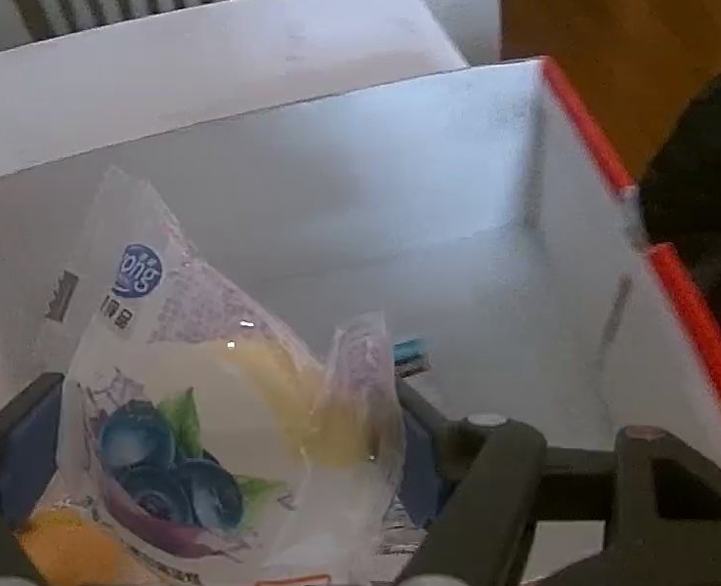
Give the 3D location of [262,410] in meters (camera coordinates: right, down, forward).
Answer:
(-0.016, 0.020, 0.122)

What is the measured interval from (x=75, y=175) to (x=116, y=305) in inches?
8.30

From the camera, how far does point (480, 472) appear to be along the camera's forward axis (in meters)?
0.09

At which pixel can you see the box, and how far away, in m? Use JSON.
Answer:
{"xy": [699, 332], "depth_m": 0.222}

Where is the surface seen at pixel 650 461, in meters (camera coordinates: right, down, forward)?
(0.038, 0.022, 0.088)

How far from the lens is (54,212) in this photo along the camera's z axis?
0.33 m

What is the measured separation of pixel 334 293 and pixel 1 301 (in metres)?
0.17

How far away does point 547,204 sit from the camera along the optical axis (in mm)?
365

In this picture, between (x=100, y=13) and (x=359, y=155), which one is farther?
(x=100, y=13)

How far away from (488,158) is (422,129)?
1.67 inches

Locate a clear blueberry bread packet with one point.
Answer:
[200, 410]

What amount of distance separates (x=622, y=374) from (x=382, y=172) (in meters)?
0.15

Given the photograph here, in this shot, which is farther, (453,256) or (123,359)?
(453,256)

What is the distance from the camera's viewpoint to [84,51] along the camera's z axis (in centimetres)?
57.0

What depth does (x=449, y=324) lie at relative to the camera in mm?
363

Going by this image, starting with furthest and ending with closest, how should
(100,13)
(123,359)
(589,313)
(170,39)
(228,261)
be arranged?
(100,13) → (170,39) → (228,261) → (589,313) → (123,359)

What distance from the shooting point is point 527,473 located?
8.7 centimetres

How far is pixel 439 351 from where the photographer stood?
1.165 feet

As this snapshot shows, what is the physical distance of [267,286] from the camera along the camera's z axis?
38.7 cm
